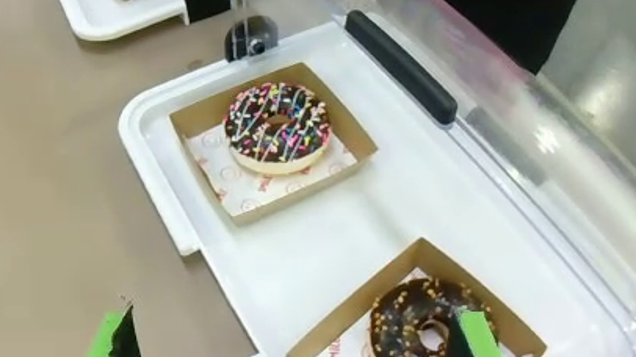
Do you know how wide the sprinkled donut @ 278,130 is? Roughly is fine. Spell it out.
Answer:
nine centimetres
How far is it from the sprinkled donut @ 278,130 over to the chocolate donut @ 417,304? Roughly is fine. Spell it out.
Answer:
nineteen centimetres
What's the depth to the sprinkled donut @ 278,130? Roughly is fine. Spell it out.
Answer:
forty-eight centimetres
